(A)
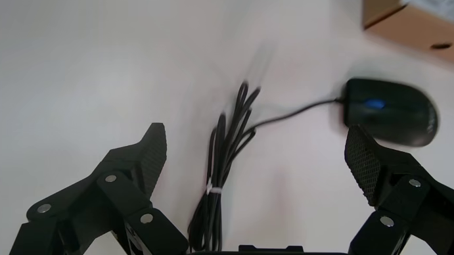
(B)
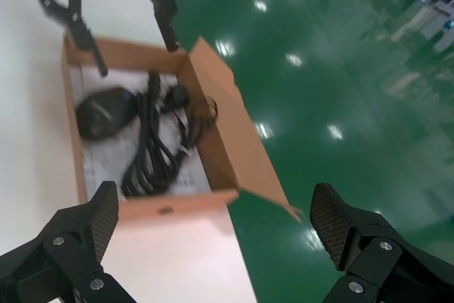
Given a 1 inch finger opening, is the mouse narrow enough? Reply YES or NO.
NO
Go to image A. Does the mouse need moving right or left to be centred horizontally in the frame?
left
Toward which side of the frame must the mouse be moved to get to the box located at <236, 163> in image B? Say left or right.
right
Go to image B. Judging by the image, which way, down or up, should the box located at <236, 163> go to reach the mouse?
up
